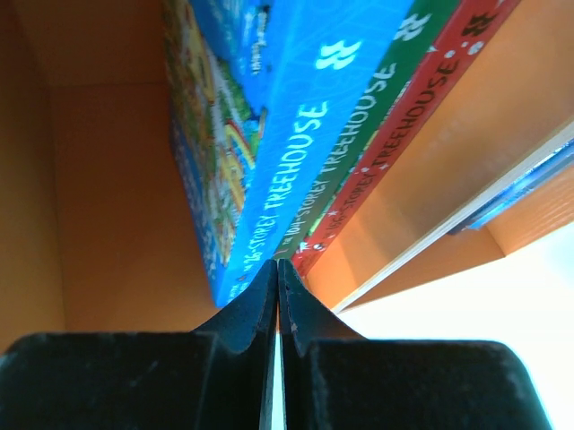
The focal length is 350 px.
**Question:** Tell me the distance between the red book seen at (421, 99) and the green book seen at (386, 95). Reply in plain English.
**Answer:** A straight line from the red book seen at (421, 99) to the green book seen at (386, 95) would be 1.5 centimetres long.

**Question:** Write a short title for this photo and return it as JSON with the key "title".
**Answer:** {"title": "Gripper Reaching for Treehouse Books on a Shelf"}

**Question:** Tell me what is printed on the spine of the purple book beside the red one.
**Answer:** That book is green, not purple; its spine says "Storey Treehouse".

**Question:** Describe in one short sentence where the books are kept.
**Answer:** The books stand in a compartment of an orange-brown shelf.

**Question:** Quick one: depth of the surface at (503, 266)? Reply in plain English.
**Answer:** The picture puts the surface at (503, 266) at a depth of 31.0 centimetres.

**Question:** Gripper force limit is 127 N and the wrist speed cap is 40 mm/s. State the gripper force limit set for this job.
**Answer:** 127 N

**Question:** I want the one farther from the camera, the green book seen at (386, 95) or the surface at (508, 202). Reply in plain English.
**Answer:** Of the green book seen at (386, 95) and the surface at (508, 202), the camera is farther from the surface at (508, 202).

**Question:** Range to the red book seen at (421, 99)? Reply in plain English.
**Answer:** The scene depth at the red book seen at (421, 99) is 10.4 centimetres.

